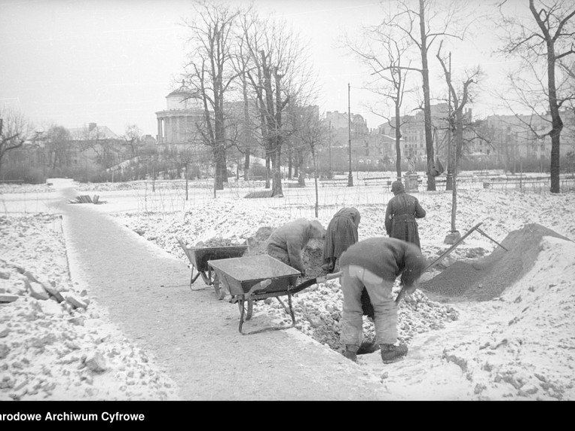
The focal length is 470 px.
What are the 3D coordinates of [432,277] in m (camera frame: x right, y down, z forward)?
(2.86, 1.22, 9.22)

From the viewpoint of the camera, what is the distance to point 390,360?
475 centimetres

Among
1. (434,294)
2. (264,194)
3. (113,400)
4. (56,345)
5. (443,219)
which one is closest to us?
(113,400)

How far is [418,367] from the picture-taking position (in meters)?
4.44

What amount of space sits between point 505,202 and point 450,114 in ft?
25.5

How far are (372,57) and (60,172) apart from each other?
40.3m

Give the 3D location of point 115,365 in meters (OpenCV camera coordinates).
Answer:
(-1.47, 1.29, 4.02)

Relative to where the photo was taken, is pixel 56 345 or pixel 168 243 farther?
pixel 168 243

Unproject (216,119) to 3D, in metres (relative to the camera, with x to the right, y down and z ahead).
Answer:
(-4.57, -6.19, 30.24)

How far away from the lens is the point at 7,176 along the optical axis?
2110 centimetres

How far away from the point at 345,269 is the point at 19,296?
3.65 m

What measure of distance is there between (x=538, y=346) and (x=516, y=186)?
2392 cm

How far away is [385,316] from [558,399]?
1719 millimetres

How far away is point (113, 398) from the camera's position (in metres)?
3.54

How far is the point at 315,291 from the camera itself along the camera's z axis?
706 centimetres

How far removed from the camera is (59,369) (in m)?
3.85

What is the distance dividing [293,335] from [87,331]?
2187 mm

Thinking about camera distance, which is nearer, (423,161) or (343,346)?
(343,346)

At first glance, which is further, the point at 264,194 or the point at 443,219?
the point at 264,194

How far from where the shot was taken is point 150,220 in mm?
16254

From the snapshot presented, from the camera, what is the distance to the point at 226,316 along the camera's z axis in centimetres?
605

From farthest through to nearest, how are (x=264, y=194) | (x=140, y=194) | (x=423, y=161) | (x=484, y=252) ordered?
1. (x=423, y=161)
2. (x=140, y=194)
3. (x=264, y=194)
4. (x=484, y=252)

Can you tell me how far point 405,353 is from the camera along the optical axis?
4823mm
